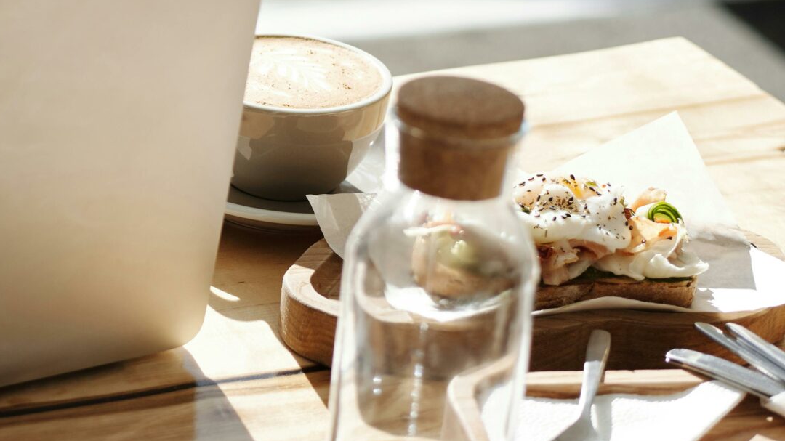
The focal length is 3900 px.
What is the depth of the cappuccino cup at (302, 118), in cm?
196.5
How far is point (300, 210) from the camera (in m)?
1.958
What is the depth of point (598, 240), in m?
1.846
